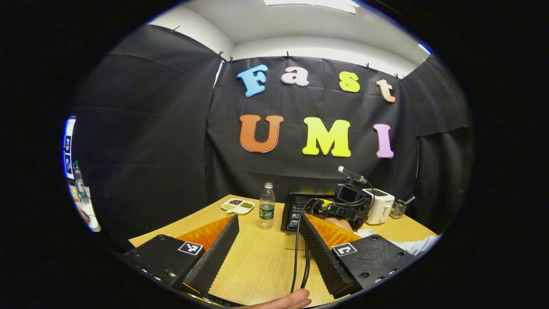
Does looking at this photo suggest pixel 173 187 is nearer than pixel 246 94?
Yes

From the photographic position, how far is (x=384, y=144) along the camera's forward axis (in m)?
0.74

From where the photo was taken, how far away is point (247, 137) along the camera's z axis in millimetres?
915

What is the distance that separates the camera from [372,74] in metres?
0.81

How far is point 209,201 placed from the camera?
0.92 m

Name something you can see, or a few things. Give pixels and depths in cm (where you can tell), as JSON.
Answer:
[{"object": "divided snack plate", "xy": [237, 206], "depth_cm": 61.6}, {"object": "wire basket", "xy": [399, 209]}, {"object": "oven", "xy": [296, 206]}, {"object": "white toaster", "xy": [379, 207], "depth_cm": 40.8}, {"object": "water bottle", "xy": [266, 206]}, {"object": "wooden table", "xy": [257, 262]}]

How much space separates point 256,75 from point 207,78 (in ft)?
1.34

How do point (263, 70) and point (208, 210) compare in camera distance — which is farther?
point (263, 70)

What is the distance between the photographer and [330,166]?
844 millimetres

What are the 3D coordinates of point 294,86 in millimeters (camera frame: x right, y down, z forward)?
(168, -619, 915)

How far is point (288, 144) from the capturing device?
88.2 centimetres

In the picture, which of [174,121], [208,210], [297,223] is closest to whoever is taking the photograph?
[297,223]

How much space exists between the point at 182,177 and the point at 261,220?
61.1cm

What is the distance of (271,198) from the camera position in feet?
1.54

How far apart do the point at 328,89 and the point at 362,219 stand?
100.3 centimetres

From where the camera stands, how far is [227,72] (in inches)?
37.53

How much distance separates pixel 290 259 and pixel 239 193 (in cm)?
68.5

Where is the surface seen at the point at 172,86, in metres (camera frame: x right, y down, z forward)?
(-0.637, -0.509, 0.579)
